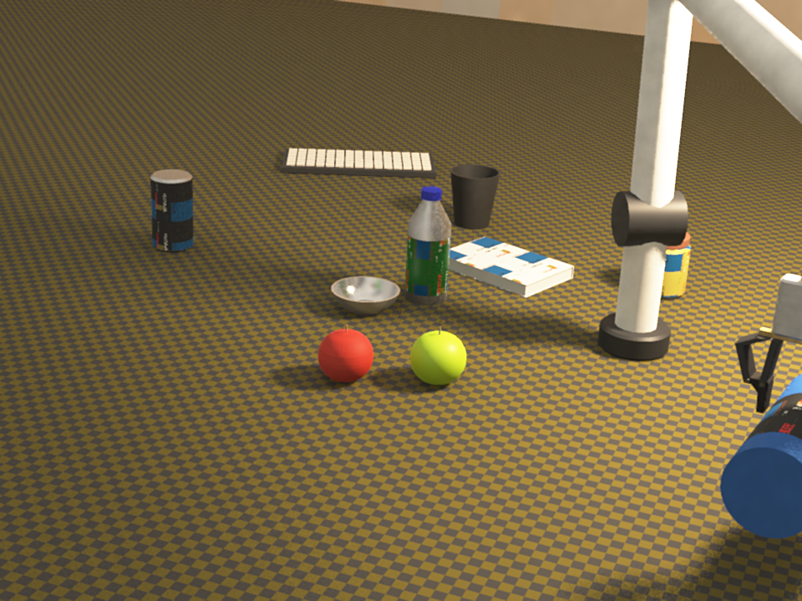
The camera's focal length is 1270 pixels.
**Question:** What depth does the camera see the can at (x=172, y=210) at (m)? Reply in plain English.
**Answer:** 2.01 m, roughly.

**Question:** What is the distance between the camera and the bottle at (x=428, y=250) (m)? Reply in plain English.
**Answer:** 1.85 m.

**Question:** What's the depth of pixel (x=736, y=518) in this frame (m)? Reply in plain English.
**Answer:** The depth is 1.17 m.

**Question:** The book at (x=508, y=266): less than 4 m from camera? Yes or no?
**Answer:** Yes.

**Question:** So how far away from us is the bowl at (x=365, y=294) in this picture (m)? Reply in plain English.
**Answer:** 1.89 m or so.

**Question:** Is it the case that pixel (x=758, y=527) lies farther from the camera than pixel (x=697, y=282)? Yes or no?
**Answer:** No.

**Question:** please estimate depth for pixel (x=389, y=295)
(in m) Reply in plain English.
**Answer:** It's 1.88 m away.

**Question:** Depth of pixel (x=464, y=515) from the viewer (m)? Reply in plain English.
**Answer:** I'd say 1.35 m.

